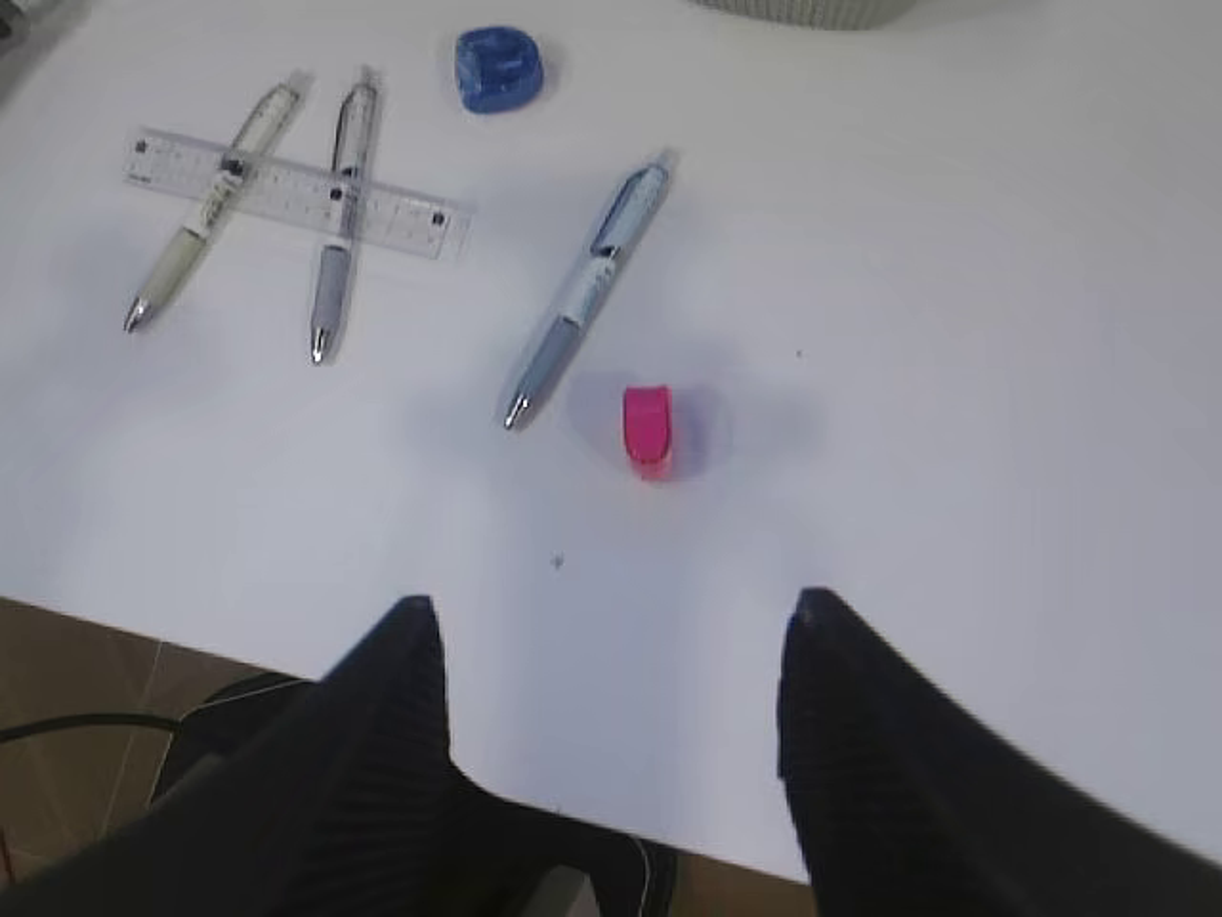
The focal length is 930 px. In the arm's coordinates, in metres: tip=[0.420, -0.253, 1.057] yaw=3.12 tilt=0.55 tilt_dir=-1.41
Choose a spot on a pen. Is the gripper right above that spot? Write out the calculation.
Pen: at (638, 199)
Going straight down, the gripper lands at: (667, 557)
Offset right in the image ≈ -0.010 m
Offset up in the image ≈ 0.159 m
Image right, in the arm's axes = (cos(yaw), sin(yaw)) = (cos(3.12), sin(3.12)) = (-1.000, 0.022)
Image up, in the arm's axes = (-sin(yaw), cos(yaw)) = (-0.022, -1.000)
Move = offset right × image right + offset up × image up = -0.010 × (-1.000, 0.022) + 0.159 × (-0.022, -1.000) = (0.007, -0.159) m
New position = tip + move = (0.420, -0.253) + (0.007, -0.159) = (0.427, -0.412) m
Length of the move = √(0.007² + (-0.159)²) = 0.159 m
Lined up (within 0.02 m)? 0.159 ≥ 0.02, so no
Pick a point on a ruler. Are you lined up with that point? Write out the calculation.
Ruler: at (172, 163)
Going straight down, the gripper lands at: (667, 557)
Offset right in the image ≈ -0.233 m
Offset up in the image ≈ 0.189 m
Image right, in the arm's axes = (cos(yaw), sin(yaw)) = (cos(3.12), sin(3.12)) = (-1.000, 0.022)
Image up, in the arm's axes = (-sin(yaw), cos(yaw)) = (-0.022, -1.000)
Move = offset right × image right + offset up × image up = -0.233 × (-1.000, 0.022) + 0.189 × (-0.022, -1.000) = (0.229, -0.194) m
New position = tip + move = (0.420, -0.253) + (0.229, -0.194) = (0.649, -0.447) m
Length of the move = √(0.229² + (-0.194)²) = 0.300 m
Lined up (within 0.02 m)? 0.300 ≥ 0.02, so no
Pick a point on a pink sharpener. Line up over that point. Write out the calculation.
Pink sharpener: at (646, 405)
Going straight down, the gripper lands at: (667, 557)
Offset right in the image ≈ -0.007 m
Offset up in the image ≈ 0.061 m
Image right, in the arm's axes = (cos(yaw), sin(yaw)) = (cos(3.12), sin(3.12)) = (-1.000, 0.022)
Image up, in the arm's axes = (-sin(yaw), cos(yaw)) = (-0.022, -1.000)
Move = offset right × image right + offset up × image up = -0.007 × (-1.000, 0.022) + 0.061 × (-0.022, -1.000) = (0.006, -0.061) m
New position = tip + move = (0.420, -0.253) + (0.006, -0.061) = (0.426, -0.314) m
Length of the move = √(0.006² + (-0.061)²) = 0.061 m
Lined up to begin with (within 0.02 m)? 0.061 ≥ 0.02, so no
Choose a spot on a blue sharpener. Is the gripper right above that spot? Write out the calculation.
Blue sharpener: at (499, 65)
Going straight down, the gripper lands at: (667, 557)
Offset right in the image ≈ -0.073 m
Offset up in the image ≈ 0.222 m
Image right, in the arm's axes = (cos(yaw), sin(yaw)) = (cos(3.12), sin(3.12)) = (-1.000, 0.022)
Image up, in the arm's axes = (-sin(yaw), cos(yaw)) = (-0.022, -1.000)
Move = offset right × image right + offset up × image up = -0.073 × (-1.000, 0.022) + 0.222 × (-0.022, -1.000) = (0.068, -0.224) m
New position = tip + move = (0.420, -0.253) + (0.068, -0.224) = (0.488, -0.477) m
Length of the move = √(0.068² + (-0.224)²) = 0.234 m
Lined up (within 0.02 m)? 0.234 ≥ 0.02, so no
